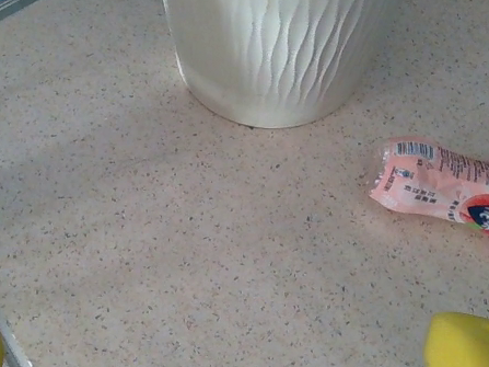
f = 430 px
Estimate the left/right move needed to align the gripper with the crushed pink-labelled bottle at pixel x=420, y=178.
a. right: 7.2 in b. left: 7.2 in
a. right: 7.2 in
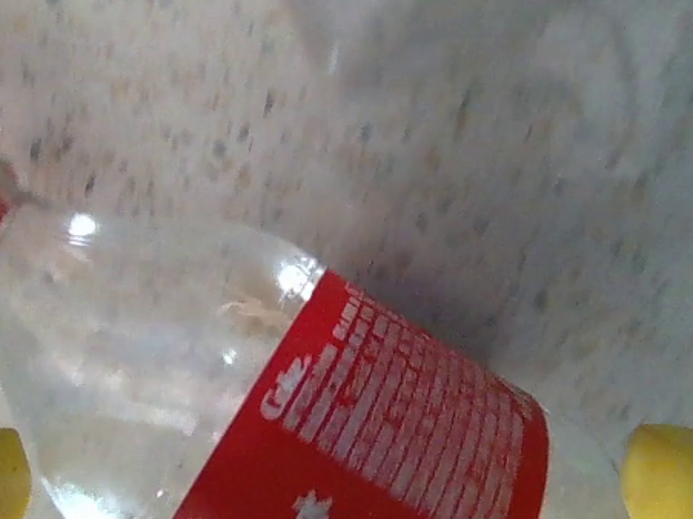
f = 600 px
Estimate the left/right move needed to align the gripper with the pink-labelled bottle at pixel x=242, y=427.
Left: 0.4 in.
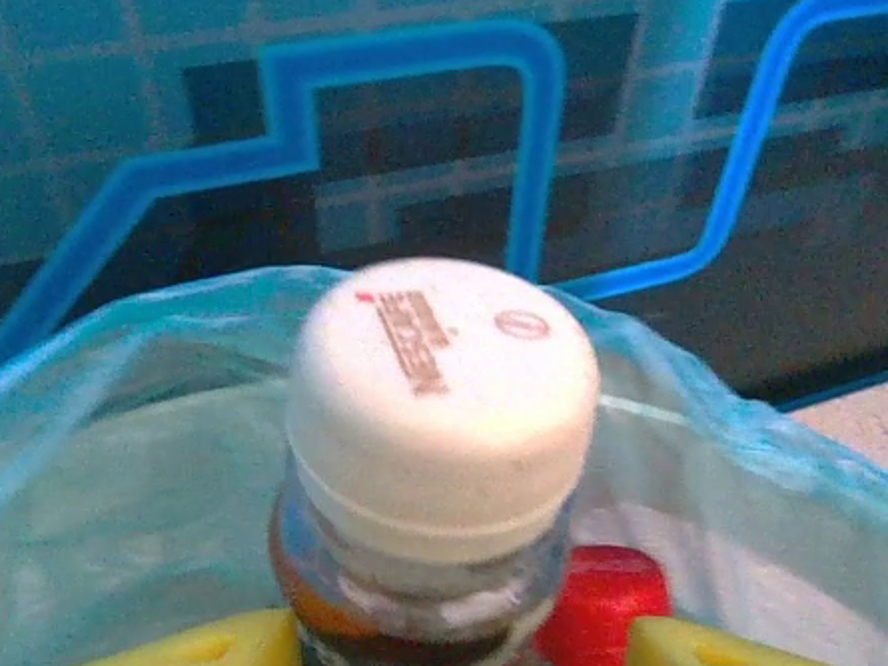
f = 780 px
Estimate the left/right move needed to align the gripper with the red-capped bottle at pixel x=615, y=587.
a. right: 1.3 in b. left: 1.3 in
a. right: 1.3 in
